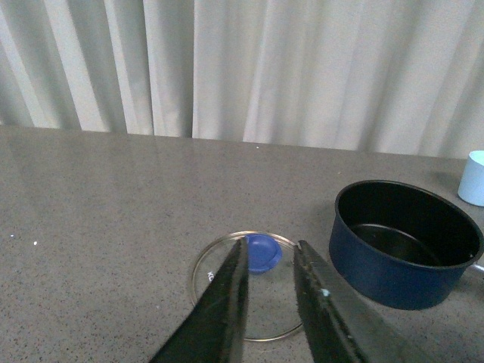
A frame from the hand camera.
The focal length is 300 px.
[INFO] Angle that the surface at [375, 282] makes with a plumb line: 6°
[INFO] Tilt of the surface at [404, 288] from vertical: 7°
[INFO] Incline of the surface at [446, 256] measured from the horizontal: 88°
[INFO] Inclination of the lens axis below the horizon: 31°
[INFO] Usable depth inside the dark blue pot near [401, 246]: 8 cm
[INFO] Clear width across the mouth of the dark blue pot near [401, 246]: 16 cm
